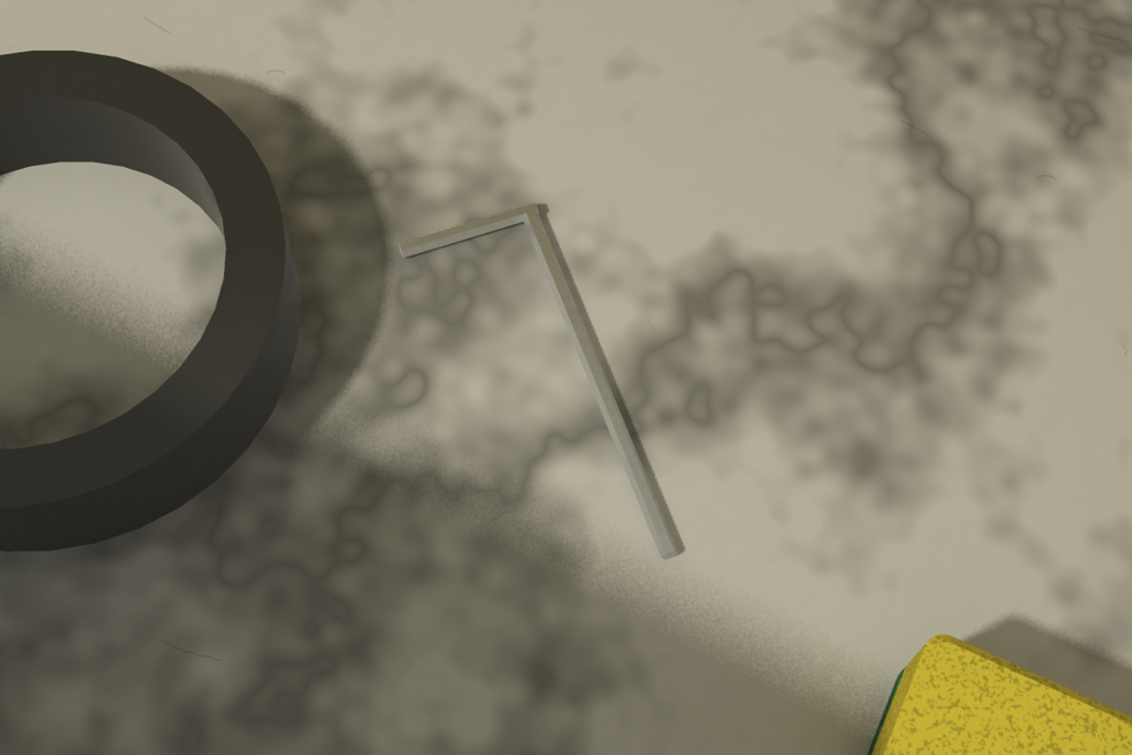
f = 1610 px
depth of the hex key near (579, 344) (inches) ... 12.8
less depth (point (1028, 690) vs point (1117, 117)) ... point (1028, 690)
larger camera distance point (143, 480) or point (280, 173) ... point (280, 173)
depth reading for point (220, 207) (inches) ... 12.3
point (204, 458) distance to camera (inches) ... 11.9
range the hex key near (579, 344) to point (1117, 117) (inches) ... 5.3
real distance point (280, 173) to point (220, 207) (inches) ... 1.3
